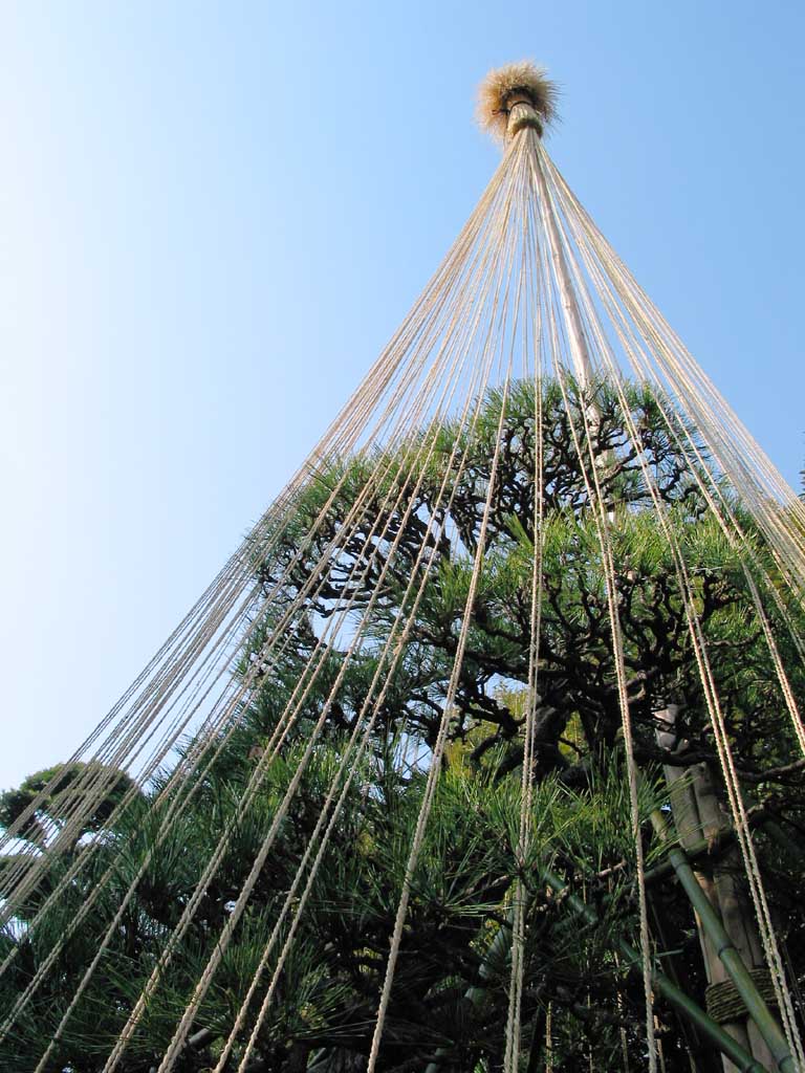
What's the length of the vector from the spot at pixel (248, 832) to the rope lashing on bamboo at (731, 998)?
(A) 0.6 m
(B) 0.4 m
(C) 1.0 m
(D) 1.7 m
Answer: (C)
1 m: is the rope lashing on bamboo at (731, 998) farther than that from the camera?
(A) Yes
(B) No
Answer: (A)
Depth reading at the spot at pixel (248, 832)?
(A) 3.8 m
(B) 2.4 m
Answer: (B)
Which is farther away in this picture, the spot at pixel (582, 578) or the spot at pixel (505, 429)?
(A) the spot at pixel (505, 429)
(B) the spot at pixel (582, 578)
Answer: (A)
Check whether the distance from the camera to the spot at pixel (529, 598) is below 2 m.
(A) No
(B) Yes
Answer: (A)
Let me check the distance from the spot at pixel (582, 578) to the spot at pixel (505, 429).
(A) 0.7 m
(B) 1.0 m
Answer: (B)
